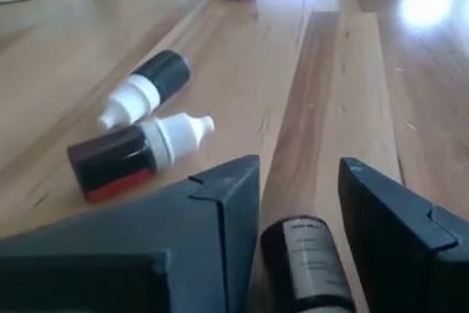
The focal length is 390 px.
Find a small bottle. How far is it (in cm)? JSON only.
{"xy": [116, 159], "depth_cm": 14.8}
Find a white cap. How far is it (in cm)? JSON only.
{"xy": [174, 133], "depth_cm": 15.7}
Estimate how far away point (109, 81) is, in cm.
24.3
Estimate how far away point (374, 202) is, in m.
0.078
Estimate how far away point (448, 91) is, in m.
0.207
